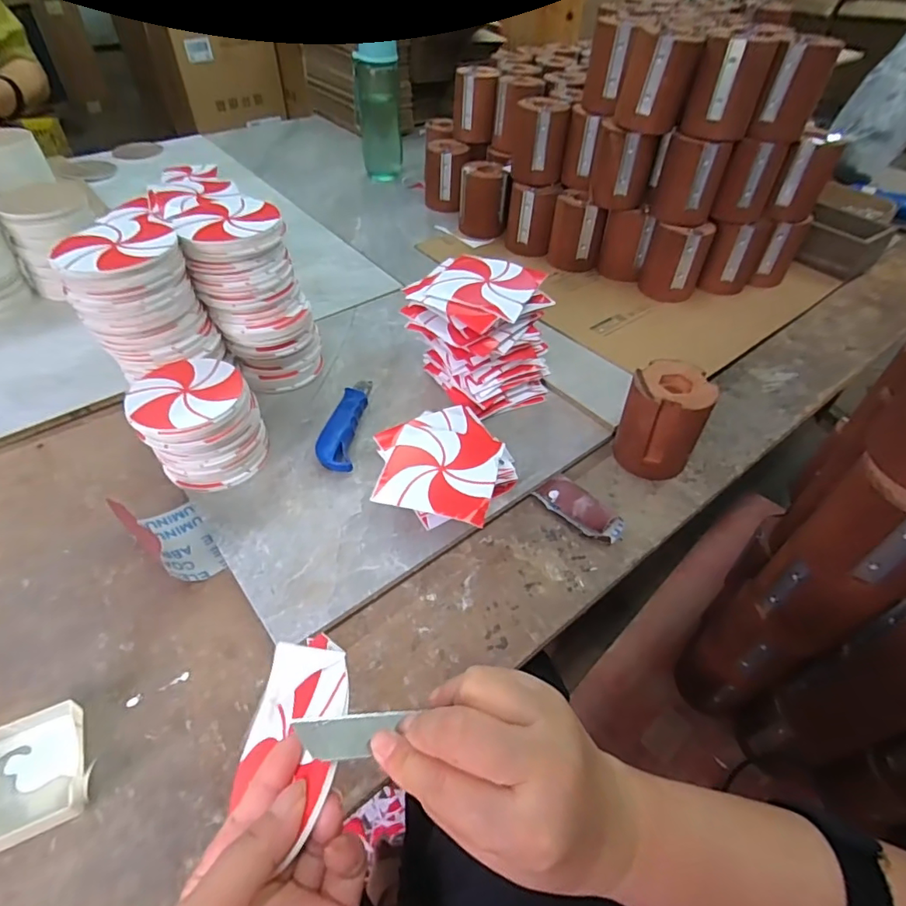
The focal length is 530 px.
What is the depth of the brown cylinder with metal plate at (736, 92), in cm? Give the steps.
Edges: (748, 28), (712, 141)
Actual size across the line of sight: about 14.9 cm
Apparent size = sqrt((748 - 712)^2 + (141 - 28)^2) = 119 px
Distance from the camera = focal length * actual size / apparent size = 530 * 14.9 / 119 = 66.4 cm
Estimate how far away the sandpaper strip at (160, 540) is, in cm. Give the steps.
Edges: (107, 500), (225, 568)
Actual size across the line of sight: about 12.2 cm
Apparent size = sqrt((225 - 107)^2 + (568 - 500)^2) = 136 px
Distance from the camera = focal length * actual size / apparent size = 530 * 12.2 / 136 = 47.5 cm
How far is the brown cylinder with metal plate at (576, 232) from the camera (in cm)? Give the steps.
Edges: (581, 193), (566, 271)
Actual size across the line of sight: about 12.3 cm
Apparent size = sqrt((581 - 566)^2 + (271 - 193)^2) = 79 px
Distance from the camera = focal length * actual size / apparent size = 530 * 12.3 / 79 = 82.5 cm
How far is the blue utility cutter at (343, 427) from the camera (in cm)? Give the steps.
Edges: (359, 382), (338, 472)
Actual size across the line of sight: about 10.1 cm
Apparent size = sqrt((359 - 338)^2 + (472 - 382)^2) = 92 px
Distance from the camera = focal length * actual size / apparent size = 530 * 10.1 / 92 = 58.2 cm
